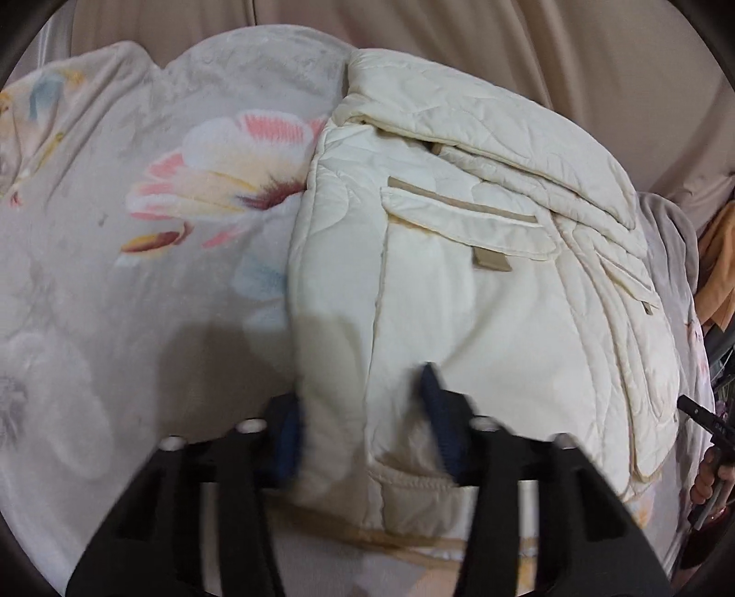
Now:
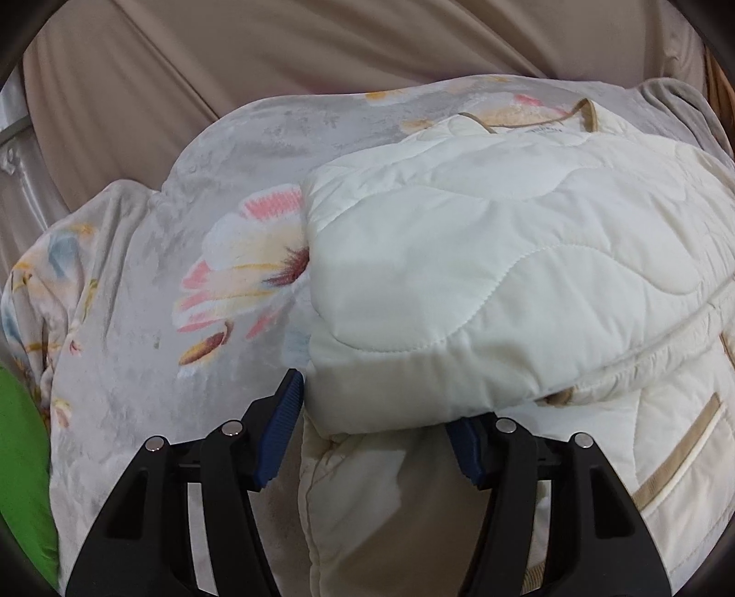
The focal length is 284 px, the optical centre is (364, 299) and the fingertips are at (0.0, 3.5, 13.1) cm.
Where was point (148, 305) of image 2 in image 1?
[105, 177]
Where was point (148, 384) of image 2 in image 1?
[80, 262]
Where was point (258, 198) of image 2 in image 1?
[260, 115]
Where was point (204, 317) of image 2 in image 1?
[162, 209]
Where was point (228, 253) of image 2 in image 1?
[208, 155]
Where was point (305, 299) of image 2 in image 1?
[274, 231]
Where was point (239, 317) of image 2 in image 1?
[200, 223]
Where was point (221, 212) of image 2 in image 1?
[217, 113]
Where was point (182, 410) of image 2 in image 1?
[110, 302]
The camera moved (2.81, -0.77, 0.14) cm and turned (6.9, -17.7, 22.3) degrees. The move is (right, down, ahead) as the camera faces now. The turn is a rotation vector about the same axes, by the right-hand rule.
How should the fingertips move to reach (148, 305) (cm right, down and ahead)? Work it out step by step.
Same point in image 1: (105, 177)
Lens distortion: too large to triangulate
Depth ≈ 24.3 cm
Right of the camera ≈ -23.6 cm
Down from the camera ≈ 0.6 cm
From the fingertips = (right, down, depth) − fingertips = (-23.6, 0.6, 24.3) − (0.0, 3.5, 13.1) = (-23.6, -2.9, 11.2) cm
Would closing now pinch that exact spot? no
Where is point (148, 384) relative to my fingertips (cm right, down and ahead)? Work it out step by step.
Same point in image 1: (80, 262)
Lens distortion: too large to triangulate
Depth ≈ 17.7 cm
Right of the camera ≈ -18.0 cm
Down from the camera ≈ 7.1 cm
From the fingertips = (right, down, depth) − fingertips = (-18.0, 7.1, 17.7) − (0.0, 3.5, 13.1) = (-18.0, 3.6, 4.6) cm
Would closing now pinch that exact spot? no
